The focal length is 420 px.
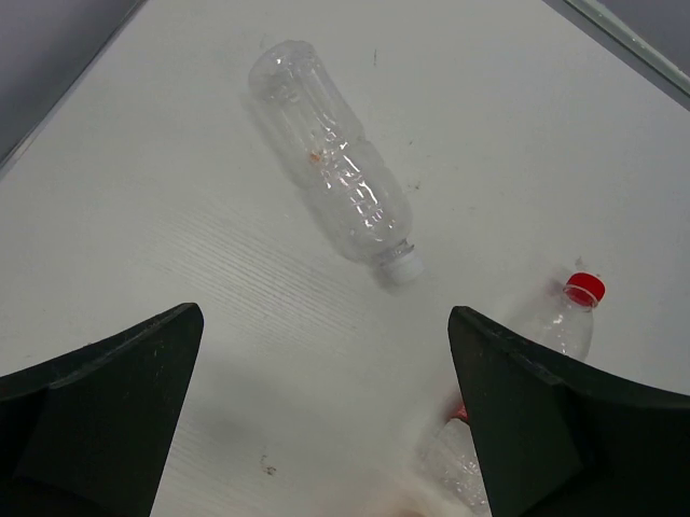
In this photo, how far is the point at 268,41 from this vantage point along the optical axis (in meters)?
0.383

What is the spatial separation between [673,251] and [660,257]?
0.021 m

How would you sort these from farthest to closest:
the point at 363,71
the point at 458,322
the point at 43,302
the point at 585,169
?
the point at 585,169, the point at 363,71, the point at 43,302, the point at 458,322

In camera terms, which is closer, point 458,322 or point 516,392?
point 516,392

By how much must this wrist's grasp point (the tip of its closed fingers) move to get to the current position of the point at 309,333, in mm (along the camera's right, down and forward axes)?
(-20, 39, 200)

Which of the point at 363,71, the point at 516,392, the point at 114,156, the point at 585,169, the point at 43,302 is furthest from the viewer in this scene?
the point at 585,169

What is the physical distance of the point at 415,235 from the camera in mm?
386

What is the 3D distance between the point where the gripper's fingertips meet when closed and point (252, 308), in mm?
204

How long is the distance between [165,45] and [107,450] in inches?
14.41

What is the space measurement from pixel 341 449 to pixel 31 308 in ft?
0.845

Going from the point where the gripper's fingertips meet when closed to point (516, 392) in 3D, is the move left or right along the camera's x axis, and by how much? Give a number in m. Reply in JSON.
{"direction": "right", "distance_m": 0.044}

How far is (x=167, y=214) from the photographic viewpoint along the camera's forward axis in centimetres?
33.7

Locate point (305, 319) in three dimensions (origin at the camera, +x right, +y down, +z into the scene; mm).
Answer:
(-29, 45, 350)

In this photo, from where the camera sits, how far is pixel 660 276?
450 millimetres

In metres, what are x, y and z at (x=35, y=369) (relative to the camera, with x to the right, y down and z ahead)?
(-0.065, 0.022, 0.089)

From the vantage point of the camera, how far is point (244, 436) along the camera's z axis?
325mm

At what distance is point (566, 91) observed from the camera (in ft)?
1.507

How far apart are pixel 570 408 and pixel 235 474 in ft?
1.010

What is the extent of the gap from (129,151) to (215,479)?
0.873ft

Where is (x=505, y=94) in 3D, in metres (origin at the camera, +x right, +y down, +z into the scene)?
(0.172, -0.180, 0.438)

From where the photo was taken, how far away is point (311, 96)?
0.383 metres

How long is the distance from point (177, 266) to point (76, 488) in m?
0.266

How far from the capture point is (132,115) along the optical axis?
343 millimetres

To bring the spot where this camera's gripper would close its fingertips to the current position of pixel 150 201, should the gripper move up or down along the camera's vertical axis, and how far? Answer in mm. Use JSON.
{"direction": "up", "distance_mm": 68}

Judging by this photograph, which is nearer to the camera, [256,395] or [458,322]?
[458,322]

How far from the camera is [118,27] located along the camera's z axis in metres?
0.357
